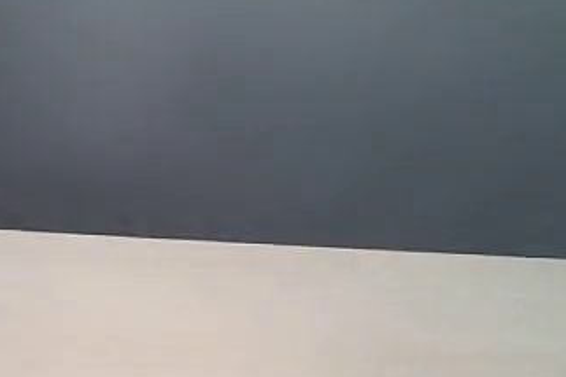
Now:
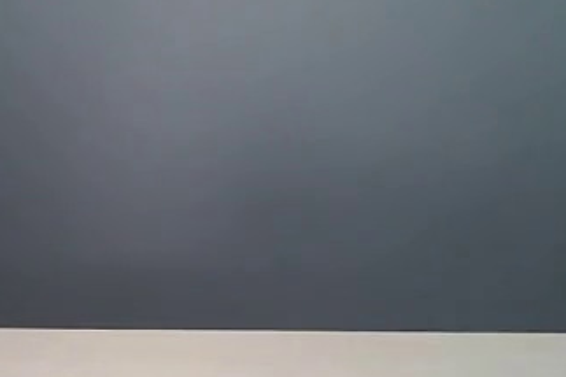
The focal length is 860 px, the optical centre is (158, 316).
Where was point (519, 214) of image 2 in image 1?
[450, 129]
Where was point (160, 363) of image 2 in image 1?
[93, 270]
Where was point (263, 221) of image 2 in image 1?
[203, 123]
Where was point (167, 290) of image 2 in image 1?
[104, 187]
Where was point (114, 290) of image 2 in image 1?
[51, 184]
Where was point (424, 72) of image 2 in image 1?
out of view
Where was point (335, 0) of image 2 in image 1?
out of view
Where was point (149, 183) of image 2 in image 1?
[89, 77]
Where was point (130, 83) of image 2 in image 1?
out of view
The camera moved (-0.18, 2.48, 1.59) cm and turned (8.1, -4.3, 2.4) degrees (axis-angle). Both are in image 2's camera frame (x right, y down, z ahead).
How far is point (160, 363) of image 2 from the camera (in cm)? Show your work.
In image 1: (93, 270)
Lens distortion: small
Without the rotation = (93, 270) rotated by (-8.1, 4.3, -2.4) degrees = (158, 393)
Shift in y = 393 − 363 = 30 px
Pixels from centre = 393 − 316 = 77 px
Depth = (focal length × move down − pixels from centre × move ahead) / shift = (860 × 2.48 − 77 × 1.59) / 30 = (2132.8 − 122.43) / 30 = 2010.37 / 30 = 67.0 cm
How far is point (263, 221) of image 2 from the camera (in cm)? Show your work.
In image 1: (203, 123)
Lens distortion: small
Without the rotation = (203, 123) rotated by (-8.1, 4.3, -2.4) degrees = (261, 244)
Shift in y = 244 − 221 = 23 px
Pixels from centre = 244 − 316 = -72 px
Depth = (focal length × move down − pixels from centre × move ahead) / shift = (860 × 2.48 − (-72) × 1.59) / 23 = (2132.8 − (-114.48)) / 23 = 2247.28 / 23 = 97.7 cm
